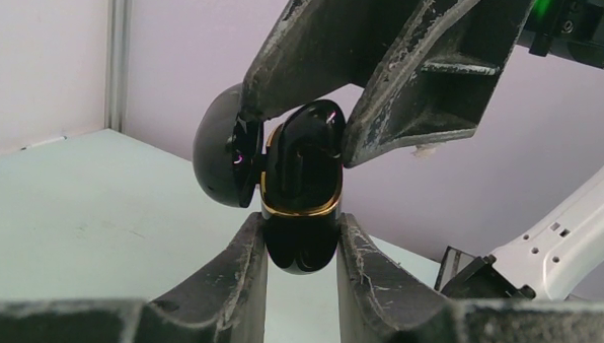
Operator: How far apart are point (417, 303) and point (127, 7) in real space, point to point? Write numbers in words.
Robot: ninety-one centimetres
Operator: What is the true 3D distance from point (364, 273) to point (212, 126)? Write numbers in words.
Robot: five centimetres
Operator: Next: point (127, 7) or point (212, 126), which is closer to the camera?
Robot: point (212, 126)
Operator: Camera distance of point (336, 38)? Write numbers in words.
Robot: fourteen centimetres
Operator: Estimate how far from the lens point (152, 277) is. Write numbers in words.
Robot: fifty-three centimetres
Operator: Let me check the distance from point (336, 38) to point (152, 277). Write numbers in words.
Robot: forty-six centimetres
